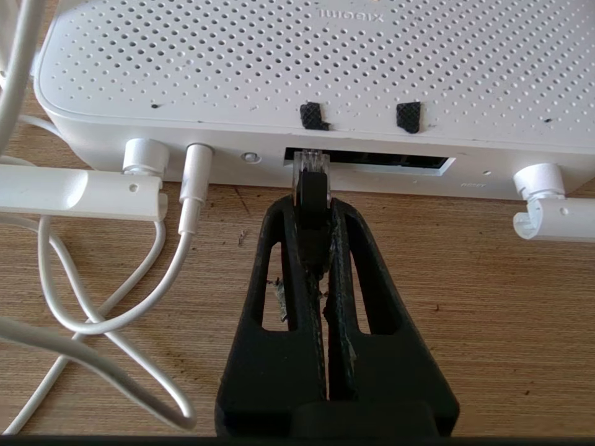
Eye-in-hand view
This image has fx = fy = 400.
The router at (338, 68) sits 12.7cm from the camera.
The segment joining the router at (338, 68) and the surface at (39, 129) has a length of 11.2cm.
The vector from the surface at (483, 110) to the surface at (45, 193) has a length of 13.5cm.
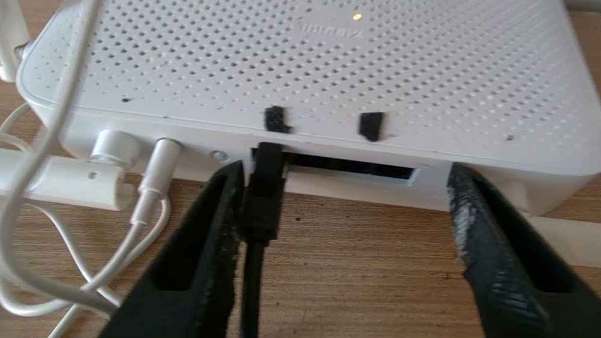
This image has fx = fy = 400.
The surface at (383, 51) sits 12.3cm from the camera.
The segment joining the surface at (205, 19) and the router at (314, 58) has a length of 3.7cm.
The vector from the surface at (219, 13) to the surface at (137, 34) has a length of 2.6cm.
